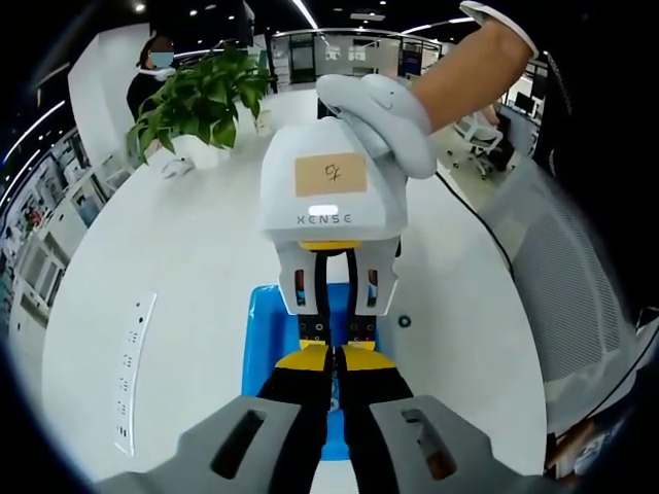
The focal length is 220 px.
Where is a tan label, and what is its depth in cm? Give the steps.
Location: (325, 174)
Edges: (295, 177), (365, 171)
Apparent size = √((365 − 295)² + (177 − 171)²) = 70 px
True size ≈ 2.6 cm
Distance = focal length × true size / apparent size = 220 × 2.6 / 70 = 8.2 cm
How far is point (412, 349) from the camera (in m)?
0.212
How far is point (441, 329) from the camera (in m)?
0.223
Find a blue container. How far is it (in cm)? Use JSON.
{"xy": [273, 333], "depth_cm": 22.6}
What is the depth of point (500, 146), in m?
1.521
